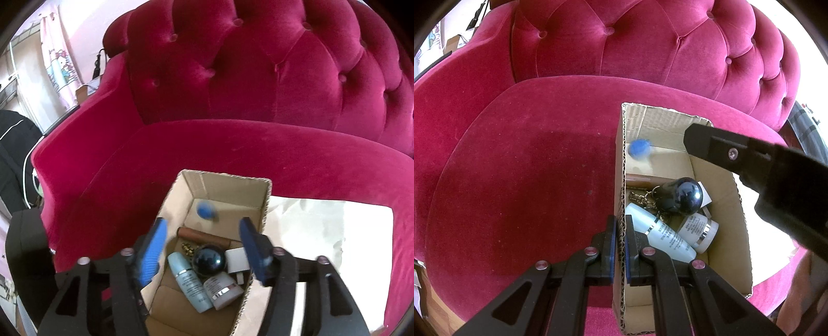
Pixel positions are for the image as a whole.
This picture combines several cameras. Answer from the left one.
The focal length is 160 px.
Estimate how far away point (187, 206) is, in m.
0.24
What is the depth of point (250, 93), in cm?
34.3
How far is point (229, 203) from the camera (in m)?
0.24
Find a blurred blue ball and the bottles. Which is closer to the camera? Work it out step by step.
Blurred blue ball: pixel (205, 210), depth ≈ 23.0 cm
Bottles: pixel (190, 284), depth ≈ 15.4 cm
Comparison: 15.4 < 23.0
Closer: bottles
